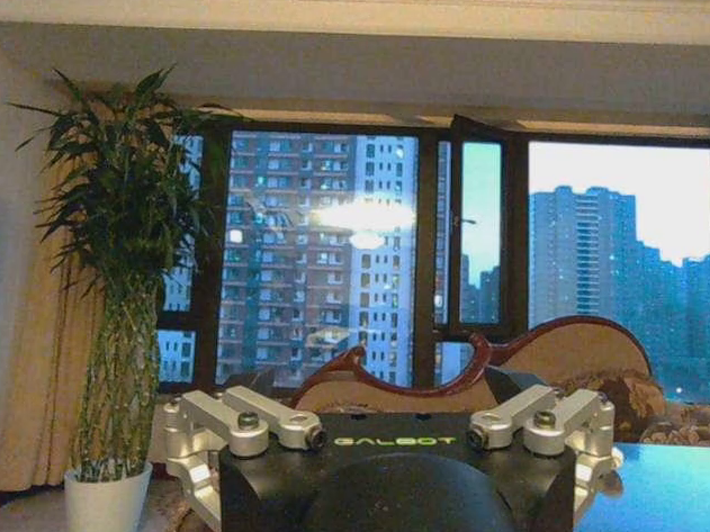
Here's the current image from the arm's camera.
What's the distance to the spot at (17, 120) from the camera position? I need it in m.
2.17m

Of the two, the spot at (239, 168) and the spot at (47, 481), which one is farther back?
the spot at (239, 168)

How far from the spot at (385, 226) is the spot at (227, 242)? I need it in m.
0.99m

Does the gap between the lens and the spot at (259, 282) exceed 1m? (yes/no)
yes

